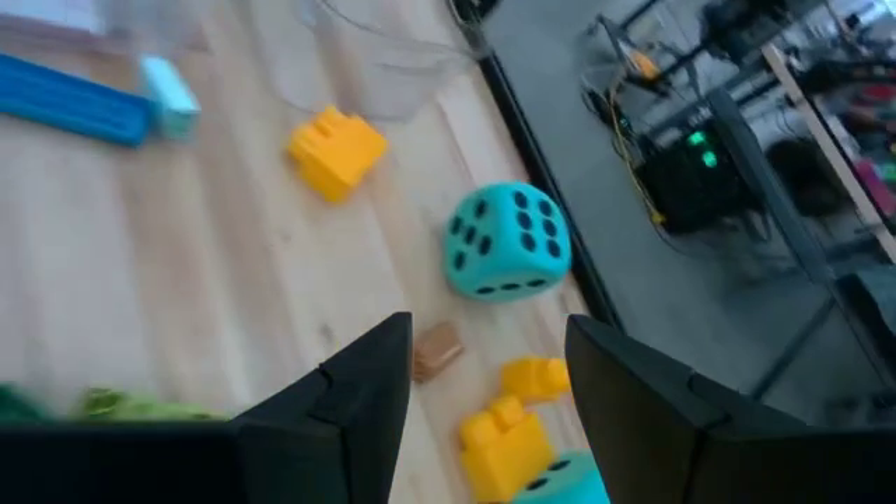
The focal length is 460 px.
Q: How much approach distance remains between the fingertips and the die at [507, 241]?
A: Roughly 234 millimetres.
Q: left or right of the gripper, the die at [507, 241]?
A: Looks like right.
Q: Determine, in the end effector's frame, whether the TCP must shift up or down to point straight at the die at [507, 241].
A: It's down in the gripper's frame.
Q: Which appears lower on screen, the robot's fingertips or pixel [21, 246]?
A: In the picture, the robot's fingertips appear lower than pixel [21, 246].
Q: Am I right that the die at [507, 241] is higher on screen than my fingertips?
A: Yes.
